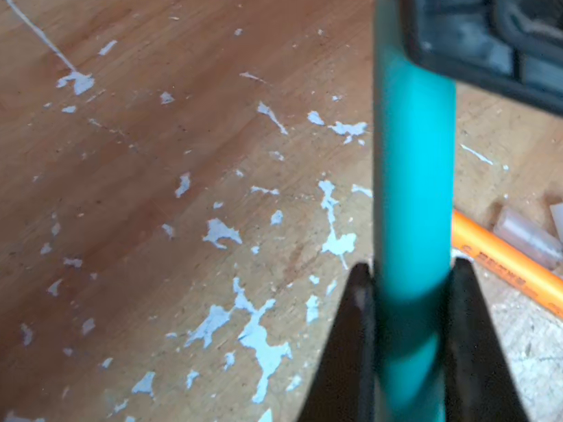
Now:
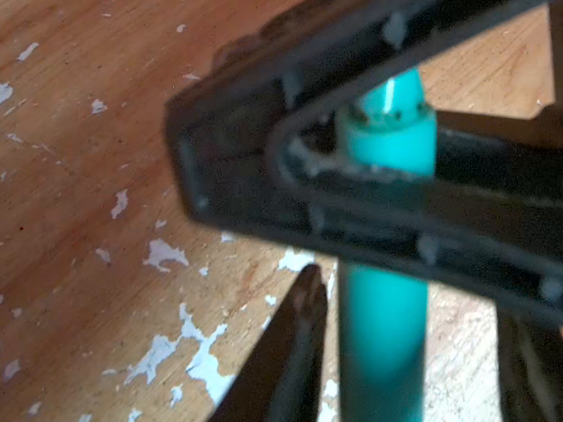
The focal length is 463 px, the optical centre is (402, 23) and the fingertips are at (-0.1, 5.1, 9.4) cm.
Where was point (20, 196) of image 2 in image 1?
[98, 173]
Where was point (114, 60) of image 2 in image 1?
[180, 58]
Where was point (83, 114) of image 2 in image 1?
[153, 104]
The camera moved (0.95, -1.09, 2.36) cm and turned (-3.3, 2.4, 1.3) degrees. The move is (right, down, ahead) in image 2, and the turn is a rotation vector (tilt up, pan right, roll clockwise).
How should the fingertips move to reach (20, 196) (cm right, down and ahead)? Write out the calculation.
Same point in image 1: (98, 173)
Lens distortion: small
Corrected for the turn = (98, 173) rotated by (3.3, -2.4, -1.3) degrees = (78, 155)
Parallax in x = 78 - 20 = 58 px
Pixels from centre = 78 - 402 = -324 px
Depth = (focal length * move right - pixels from centre * move ahead) / parallax = (463 * 0.95 - (-324) * 2.36) / 58 = (439.85 - (-764.64)) / 58 = 1204.49 / 58 = 20.8 cm
Right of the camera ≈ -17.3 cm
Down from the camera ≈ 7.3 cm
Offset = (right, down, depth) - fingertips = (-17.3, 7.3, 20.8) - (-0.1, 5.1, 9.4) = (-17.2, 2.2, 11.4) cm
Between the fingers? no
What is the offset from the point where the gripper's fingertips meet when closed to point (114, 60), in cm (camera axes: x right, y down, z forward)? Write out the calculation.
Same point in image 1: (180, 58)
Lens distortion: small
Corrected for the turn = (180, 58) rotated by (3.3, -2.4, -1.3) degrees = (157, 37)
Parallax in x = 157 - 114 = 43 px
Pixels from centre = 157 - 402 = -245 px
Depth = (focal length * move right - pixels from centre * move ahead) / parallax = (463 * 0.95 - (-245) * 2.36) / 43 = (439.85 - (-578.2)) / 43 = 1018.05 / 43 = 23.7 cm
Right of the camera = (x - centre x) * depth / focal length = (114 - 402) * 23.7 / 463 = -14.7 cm
Down from the camera = (y - centre y) * depth / focal length = (60 - 23) * 23.7 / 463 = 1.9 cm
Offset = (right, down, depth) - fingertips = (-14.7, 1.9, 23.7) - (-0.1, 5.1, 9.4) = (-14.6, -3.2, 14.3) cm
Between the fingers? no
